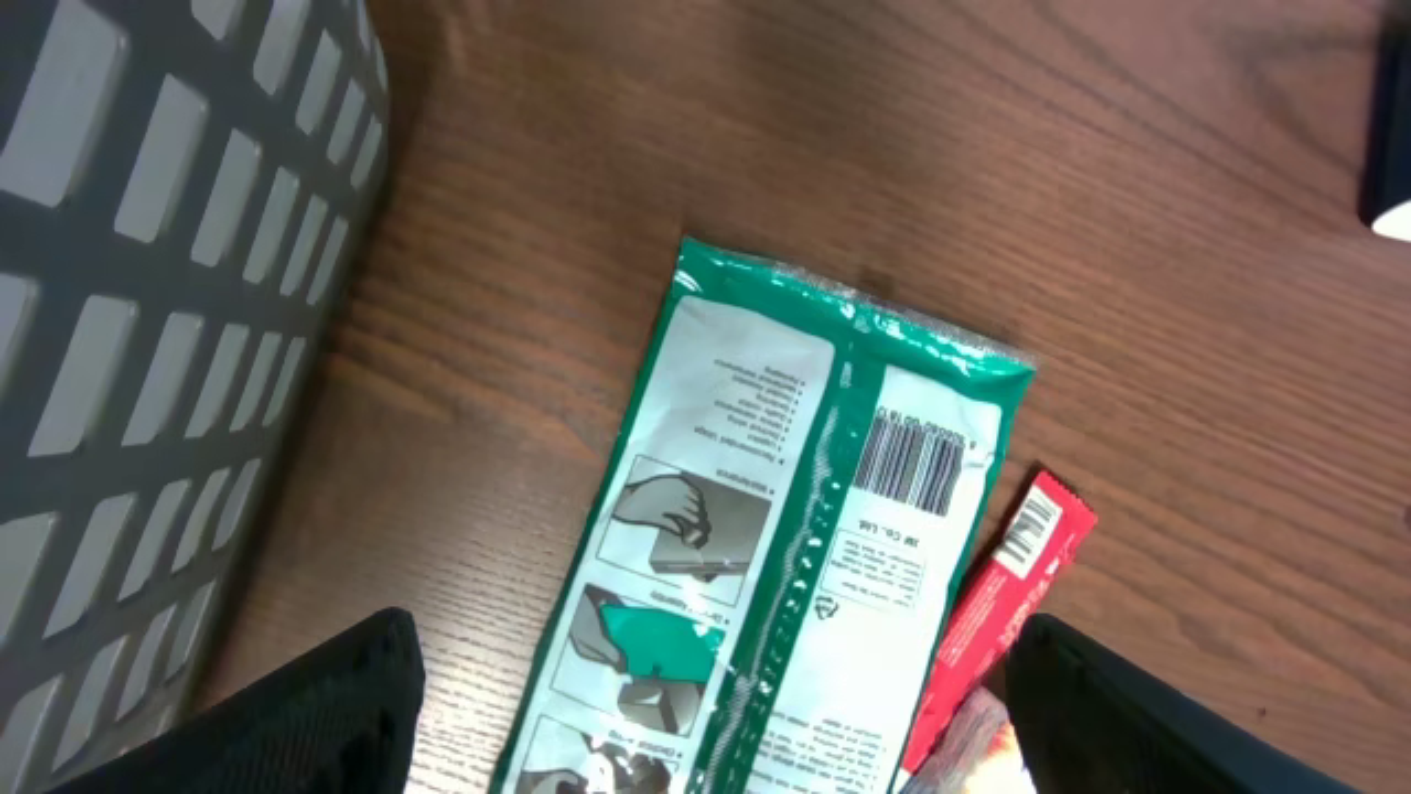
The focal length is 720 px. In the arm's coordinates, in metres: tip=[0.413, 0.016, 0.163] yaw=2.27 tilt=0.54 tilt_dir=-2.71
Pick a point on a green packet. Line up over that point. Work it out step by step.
Green packet: at (741, 636)
Spot straight below the gripper: (638, 520)
Gap right in the image ≈ 0.036 m
Gap up in the image ≈ -0.039 m
Image right, in the arm's axes = (cos(yaw), sin(yaw)) = (cos(2.27), sin(2.27)) = (-0.644, 0.765)
Image up, in the arm's axes = (-sin(yaw), cos(yaw)) = (-0.765, -0.644)
Move = gap right × image right + gap up × image up = 0.036 × (-0.644, 0.765) + (-0.039) × (-0.765, -0.644) = (0.007, 0.053) m
New position = tip + move = (0.413, 0.016) + (0.007, 0.053) = (0.420, 0.069) m
Length of the move = √(0.007² + 0.053²) = 0.053 m
Lined up before the move (within 0.02 m)? 0.053 ≥ 0.02, so no
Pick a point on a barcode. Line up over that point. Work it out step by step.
Barcode: at (909, 473)
Spot straight below the gripper: (638, 520)
Gap right in the image ≈ 0.096 m
Gap up in the image ≈ 0.017 m
Image right, in the arm's axes = (cos(yaw), sin(yaw)) = (cos(2.27), sin(2.27)) = (-0.644, 0.765)
Image up, in the arm's axes = (-sin(yaw), cos(yaw)) = (-0.765, -0.644)
Move = gap right × image right + gap up × image up = 0.096 × (-0.644, 0.765) + 0.017 × (-0.765, -0.644) = (-0.075, 0.062) m
New position = tip + move = (0.413, 0.016) + (-0.075, 0.062) = (0.338, 0.078) m
Length of the move = √((-0.075)² + 0.062²) = 0.097 m
Lined up before the move (within 0.02 m)? 0.097 ≥ 0.02, so no
